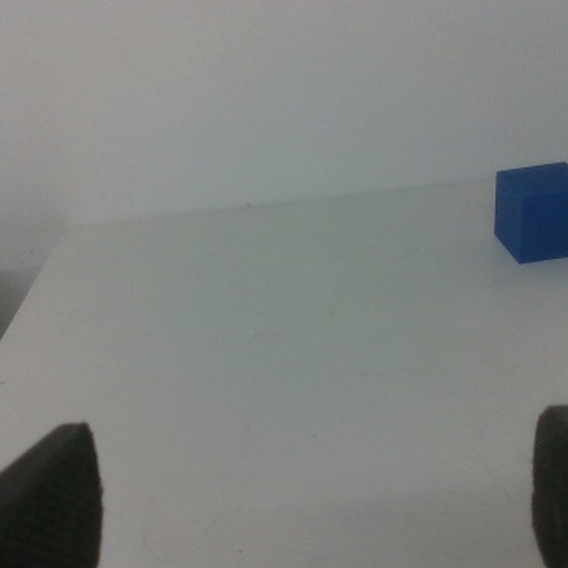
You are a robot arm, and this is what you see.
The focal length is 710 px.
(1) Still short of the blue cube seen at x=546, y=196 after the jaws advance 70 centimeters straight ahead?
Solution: no
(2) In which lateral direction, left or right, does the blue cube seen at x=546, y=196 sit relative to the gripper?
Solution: right
